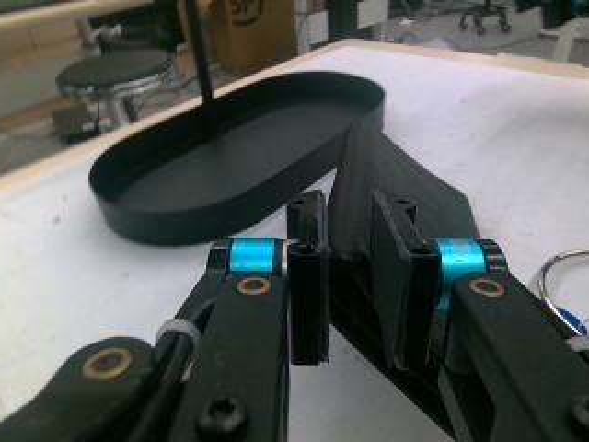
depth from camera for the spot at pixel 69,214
Estimated at 32.2 cm.
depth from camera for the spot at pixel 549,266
Estimated at 22.0 cm.
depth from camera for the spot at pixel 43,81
Estimated at 162.1 cm.
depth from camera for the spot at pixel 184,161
Estimated at 37.5 cm.
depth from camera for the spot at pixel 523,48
Estimated at 254.3 cm.
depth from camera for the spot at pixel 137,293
Estimated at 24.5 cm.
